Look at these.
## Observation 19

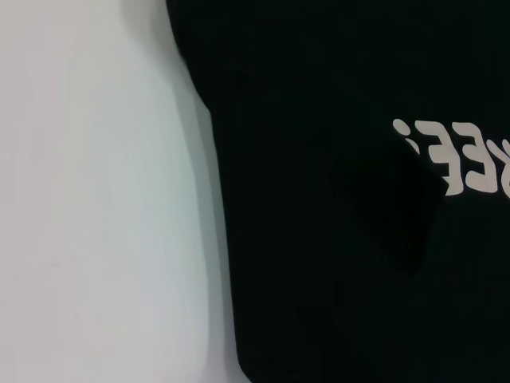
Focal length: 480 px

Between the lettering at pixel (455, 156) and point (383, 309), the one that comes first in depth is point (383, 309).
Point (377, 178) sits 287 millimeters from the camera.
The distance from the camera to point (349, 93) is 302 millimeters.
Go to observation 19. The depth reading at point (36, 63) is 207 millimeters.
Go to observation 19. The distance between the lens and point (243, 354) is 210 millimeters.
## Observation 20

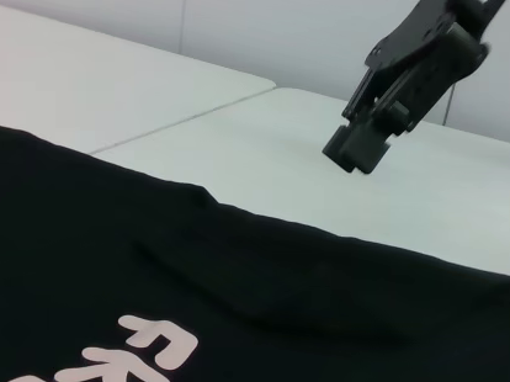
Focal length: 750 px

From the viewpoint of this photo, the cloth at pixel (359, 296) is 447 millimeters away.
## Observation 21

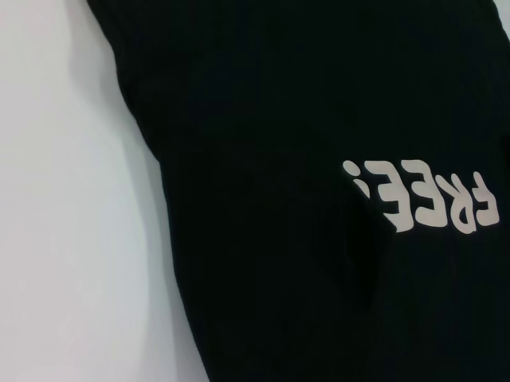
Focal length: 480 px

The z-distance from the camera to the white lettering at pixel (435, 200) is 359 millimeters.
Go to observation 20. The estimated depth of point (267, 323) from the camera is 410 millimeters.
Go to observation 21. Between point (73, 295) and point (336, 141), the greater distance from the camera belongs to point (336, 141).
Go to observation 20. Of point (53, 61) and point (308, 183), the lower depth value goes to point (308, 183).
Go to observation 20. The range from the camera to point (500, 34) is 795 millimeters.
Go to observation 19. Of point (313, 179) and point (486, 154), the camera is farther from point (486, 154).
